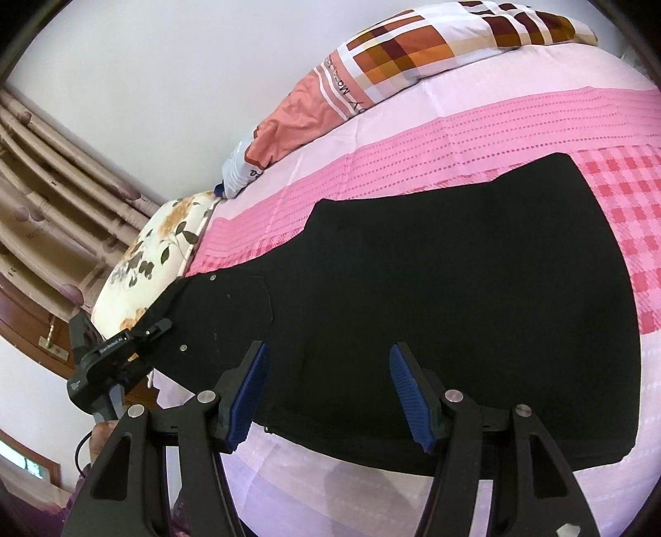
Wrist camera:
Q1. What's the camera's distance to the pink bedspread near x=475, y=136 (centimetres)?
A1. It's about 20.6 centimetres away.

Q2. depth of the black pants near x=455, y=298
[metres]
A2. I'd say 0.150 metres.

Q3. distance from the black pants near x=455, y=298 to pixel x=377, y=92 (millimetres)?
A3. Looks like 425 millimetres.

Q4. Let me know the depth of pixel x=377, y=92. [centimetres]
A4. It's roughly 37.3 centimetres from the lens.

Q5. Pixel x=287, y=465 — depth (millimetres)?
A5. Roughly 165 millimetres from the viewpoint.

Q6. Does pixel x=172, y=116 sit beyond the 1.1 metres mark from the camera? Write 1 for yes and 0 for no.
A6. 0

